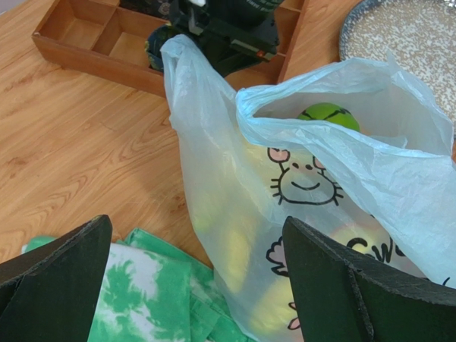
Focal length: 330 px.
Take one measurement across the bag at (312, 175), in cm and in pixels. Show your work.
Actual span ≈ 22.9 cm
Endpoints: (189, 209), (452, 138)
Span in the image = √((452 - 189)² + (209 - 138)²) = 272 px
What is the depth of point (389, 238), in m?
0.289
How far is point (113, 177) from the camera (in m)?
0.431
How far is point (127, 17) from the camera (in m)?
0.480
